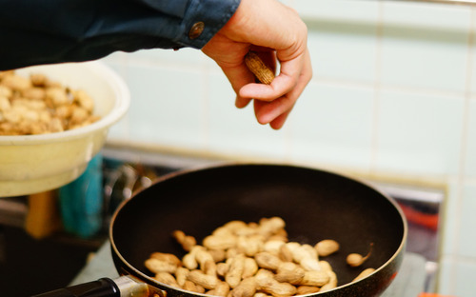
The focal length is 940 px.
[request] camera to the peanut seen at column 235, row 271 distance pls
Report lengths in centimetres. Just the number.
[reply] 98
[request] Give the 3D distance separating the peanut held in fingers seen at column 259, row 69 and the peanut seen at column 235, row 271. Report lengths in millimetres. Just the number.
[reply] 214
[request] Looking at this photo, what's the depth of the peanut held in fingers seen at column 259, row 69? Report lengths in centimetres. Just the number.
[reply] 92
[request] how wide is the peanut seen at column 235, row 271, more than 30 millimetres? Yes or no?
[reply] no
